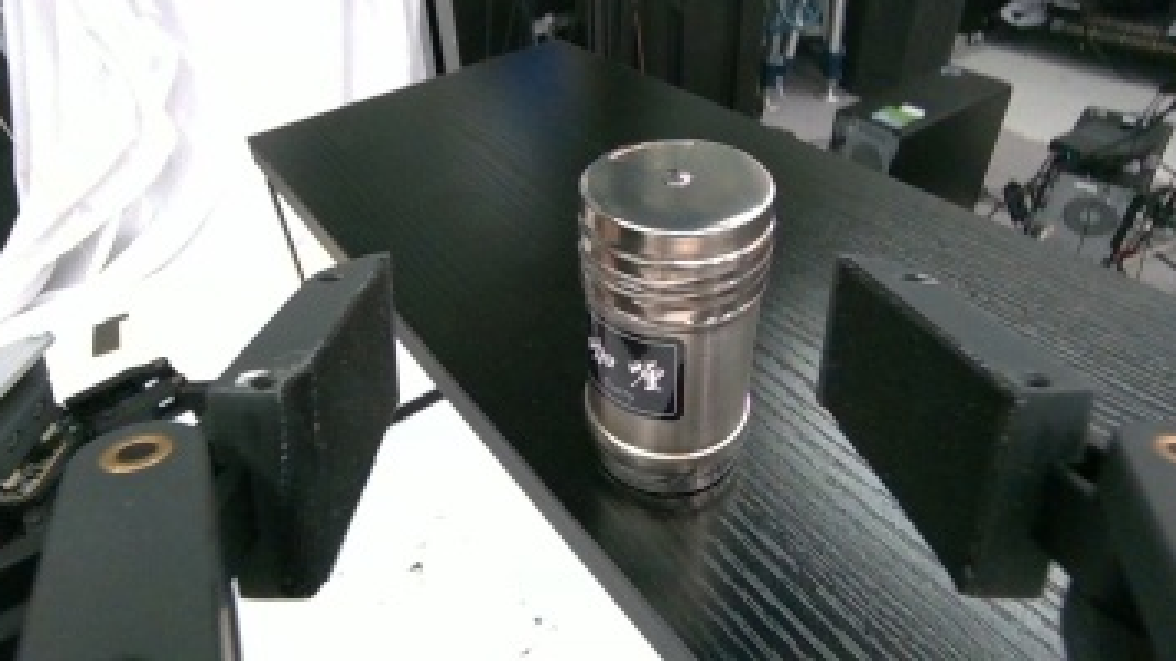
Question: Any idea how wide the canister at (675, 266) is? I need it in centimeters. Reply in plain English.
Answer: The width across the canister at (675, 266) works out to 3.5 centimeters.

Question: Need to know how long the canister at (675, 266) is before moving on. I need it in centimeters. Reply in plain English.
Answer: The true length of the canister at (675, 266), not its pixel size, is 8.6 centimeters.

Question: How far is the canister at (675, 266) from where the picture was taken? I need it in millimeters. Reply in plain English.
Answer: In this image, the depth of the canister at (675, 266) is roughly 139 millimeters.

